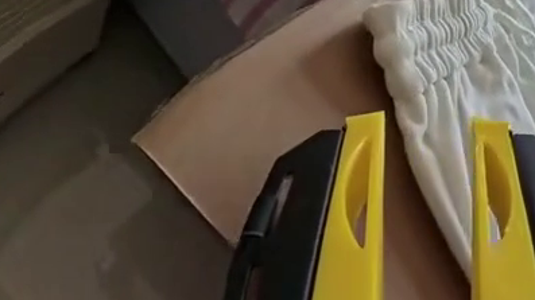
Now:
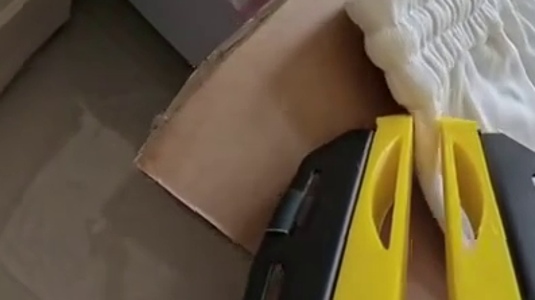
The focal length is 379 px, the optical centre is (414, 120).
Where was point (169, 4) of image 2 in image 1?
[192, 46]
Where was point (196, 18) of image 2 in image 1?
[216, 60]
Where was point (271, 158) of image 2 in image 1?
[253, 149]
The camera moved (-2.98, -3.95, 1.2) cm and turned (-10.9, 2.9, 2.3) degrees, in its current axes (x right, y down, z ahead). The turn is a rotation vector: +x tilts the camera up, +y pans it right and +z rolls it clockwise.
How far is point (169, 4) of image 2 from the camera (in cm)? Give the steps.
In image 1: (192, 46)
Lens distortion: too large to triangulate
Depth by eye ≈ 65.0 cm
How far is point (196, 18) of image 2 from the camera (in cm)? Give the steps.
In image 1: (216, 60)
Lens distortion: too large to triangulate
Depth by eye ≈ 64.8 cm
